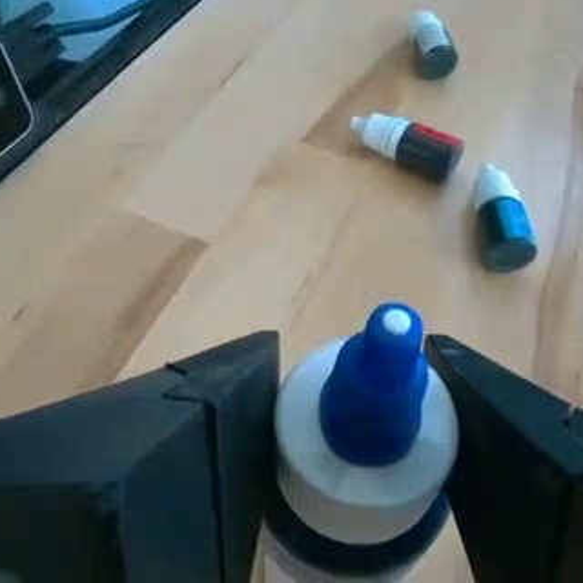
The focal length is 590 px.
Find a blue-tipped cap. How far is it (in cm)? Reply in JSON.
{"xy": [374, 388], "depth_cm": 7.5}
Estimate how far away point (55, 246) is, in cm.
22.4
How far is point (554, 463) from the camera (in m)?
0.06
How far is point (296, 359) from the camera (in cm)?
19.8
